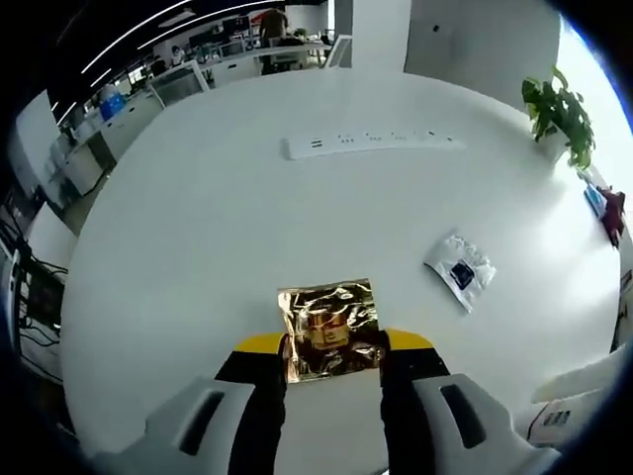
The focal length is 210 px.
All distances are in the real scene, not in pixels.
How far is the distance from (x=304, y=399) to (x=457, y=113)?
0.617 metres

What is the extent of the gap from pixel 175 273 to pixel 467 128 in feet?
1.831

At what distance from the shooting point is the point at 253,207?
0.202 metres

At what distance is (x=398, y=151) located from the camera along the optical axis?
0.252m

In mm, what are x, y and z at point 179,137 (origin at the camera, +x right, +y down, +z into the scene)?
(-295, -210, 327)

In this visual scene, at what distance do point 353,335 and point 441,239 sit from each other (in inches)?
4.91

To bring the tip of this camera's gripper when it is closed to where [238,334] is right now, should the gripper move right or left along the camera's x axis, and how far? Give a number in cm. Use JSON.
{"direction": "left", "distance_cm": 5.8}

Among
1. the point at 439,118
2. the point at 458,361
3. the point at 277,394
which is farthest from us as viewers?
the point at 439,118

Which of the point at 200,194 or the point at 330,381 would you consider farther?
the point at 200,194

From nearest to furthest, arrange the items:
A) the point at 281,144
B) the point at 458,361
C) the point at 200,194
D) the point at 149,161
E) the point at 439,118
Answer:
1. the point at 458,361
2. the point at 200,194
3. the point at 281,144
4. the point at 149,161
5. the point at 439,118

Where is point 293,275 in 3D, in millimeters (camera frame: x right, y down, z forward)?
(-21, 30, 161)

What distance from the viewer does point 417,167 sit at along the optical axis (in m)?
0.233

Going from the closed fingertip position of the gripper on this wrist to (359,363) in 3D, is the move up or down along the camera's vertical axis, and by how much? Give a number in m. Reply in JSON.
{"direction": "down", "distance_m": 0.024}

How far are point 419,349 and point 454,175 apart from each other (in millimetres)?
242

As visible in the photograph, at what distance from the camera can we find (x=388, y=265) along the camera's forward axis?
162mm

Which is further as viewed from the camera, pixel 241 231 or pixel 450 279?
pixel 241 231

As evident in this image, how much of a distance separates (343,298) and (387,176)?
0.512 ft

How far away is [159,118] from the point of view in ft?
1.513

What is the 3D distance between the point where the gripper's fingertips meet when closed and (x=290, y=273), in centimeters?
4.8

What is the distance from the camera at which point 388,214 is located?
19.2 cm

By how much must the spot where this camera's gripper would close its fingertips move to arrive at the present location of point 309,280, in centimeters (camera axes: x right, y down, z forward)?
(-0.6, -1.7, 3.4)

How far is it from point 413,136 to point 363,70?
0.538m

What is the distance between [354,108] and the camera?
0.337 metres

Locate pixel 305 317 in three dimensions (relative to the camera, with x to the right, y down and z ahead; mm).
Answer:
(-9, 48, 120)

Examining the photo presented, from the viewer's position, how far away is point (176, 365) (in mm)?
115

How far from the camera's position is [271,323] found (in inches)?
5.51
